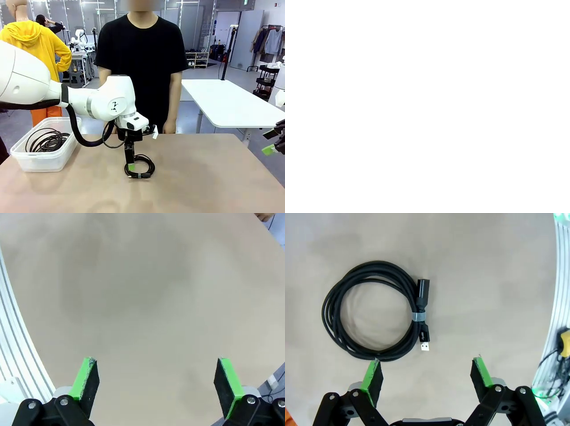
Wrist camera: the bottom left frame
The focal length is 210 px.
Check if the spot at [6, 286] is closer to camera than the spot at [50, 242]. True or false?
Answer: false
whether the spot at [202, 386] is farther from the viewer than the spot at [244, 252]
True or false?
Answer: false
Any idea how far the spot at [50, 242] is from the spot at [244, 252] in centimetres? Tell me briefly.
Answer: Just about 43.3 centimeters.
Checking: how far is the spot at [152, 365] from my camera right now in centimetres? Tell me briefly.
Answer: 36.5 centimeters, roughly.
Depth estimate for the spot at [243, 307], please. [centimetres] Tell me briefly.
Answer: 39.1 centimeters from the camera.
Please report the distance between the lens and the spot at [80, 334]. [centimetres] Tell me briefly.
Answer: The depth is 37.5 centimeters.
